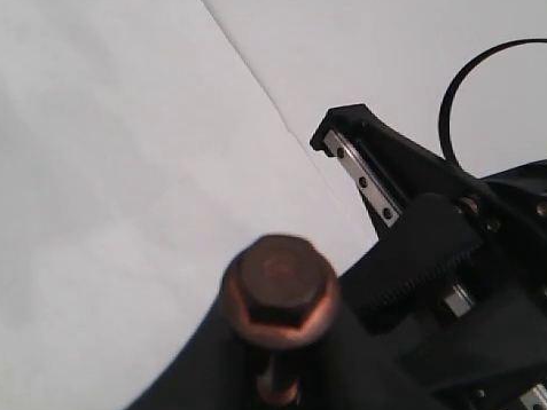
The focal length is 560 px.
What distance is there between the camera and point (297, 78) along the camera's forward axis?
0.794 meters

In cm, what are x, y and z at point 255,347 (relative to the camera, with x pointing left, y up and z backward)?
(0.3, -2.2, -8.9)

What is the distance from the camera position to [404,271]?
0.172 metres

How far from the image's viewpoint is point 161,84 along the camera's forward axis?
0.661 meters

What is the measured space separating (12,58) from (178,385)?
51.9cm

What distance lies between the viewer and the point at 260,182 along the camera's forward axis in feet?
2.344

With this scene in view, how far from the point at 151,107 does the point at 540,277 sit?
1.678ft

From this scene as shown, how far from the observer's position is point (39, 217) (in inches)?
18.32

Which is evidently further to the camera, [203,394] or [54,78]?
[54,78]

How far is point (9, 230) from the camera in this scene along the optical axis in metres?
0.441

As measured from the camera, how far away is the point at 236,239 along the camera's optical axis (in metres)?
0.630

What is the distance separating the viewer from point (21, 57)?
526 millimetres

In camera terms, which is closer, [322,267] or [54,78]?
[322,267]

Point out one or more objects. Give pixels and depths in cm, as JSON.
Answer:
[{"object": "copper bolt", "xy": [279, 289], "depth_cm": 8.3}]

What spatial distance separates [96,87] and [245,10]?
0.965 feet

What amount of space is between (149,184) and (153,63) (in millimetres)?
177

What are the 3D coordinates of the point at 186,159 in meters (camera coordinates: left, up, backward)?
(0.097, 0.051, -0.630)

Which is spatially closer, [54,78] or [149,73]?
[54,78]
